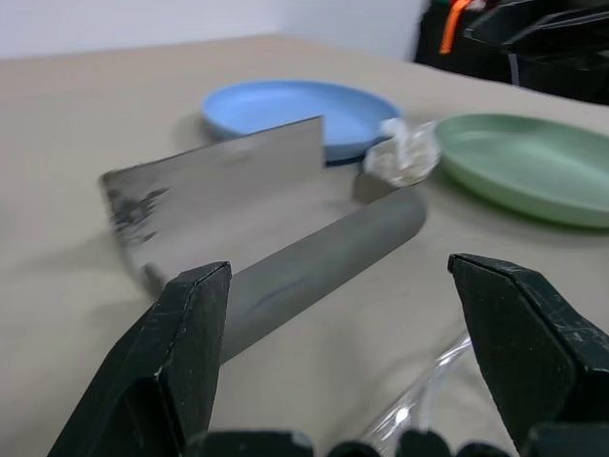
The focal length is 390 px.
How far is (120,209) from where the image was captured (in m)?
0.209

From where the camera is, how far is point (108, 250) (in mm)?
203

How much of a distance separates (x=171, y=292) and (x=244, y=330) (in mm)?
88

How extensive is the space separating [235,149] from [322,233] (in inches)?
3.50

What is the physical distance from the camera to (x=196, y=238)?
0.219m

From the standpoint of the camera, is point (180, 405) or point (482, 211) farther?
point (482, 211)

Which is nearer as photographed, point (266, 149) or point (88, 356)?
point (88, 356)

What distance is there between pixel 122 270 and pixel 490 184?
0.792 ft

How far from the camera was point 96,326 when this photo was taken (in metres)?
0.166

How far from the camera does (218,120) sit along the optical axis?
0.363 metres

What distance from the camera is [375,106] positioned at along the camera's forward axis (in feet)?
1.333

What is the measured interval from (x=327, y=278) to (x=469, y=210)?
138 mm

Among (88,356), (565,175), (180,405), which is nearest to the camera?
(180,405)

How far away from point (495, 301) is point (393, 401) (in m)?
0.086

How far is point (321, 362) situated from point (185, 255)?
9.5cm

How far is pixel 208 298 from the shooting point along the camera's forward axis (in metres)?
0.084

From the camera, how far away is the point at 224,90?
0.411m

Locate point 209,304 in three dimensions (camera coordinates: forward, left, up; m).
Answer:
(0.085, 0.021, -0.017)

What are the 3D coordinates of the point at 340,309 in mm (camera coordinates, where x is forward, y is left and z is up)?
(188, -18, -40)

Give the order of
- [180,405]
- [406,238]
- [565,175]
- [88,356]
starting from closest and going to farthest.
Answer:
[180,405]
[88,356]
[406,238]
[565,175]

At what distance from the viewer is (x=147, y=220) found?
218mm

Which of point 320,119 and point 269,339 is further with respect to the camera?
point 320,119

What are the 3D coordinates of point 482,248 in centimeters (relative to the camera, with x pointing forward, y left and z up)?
(23.9, -11.1, -1.3)
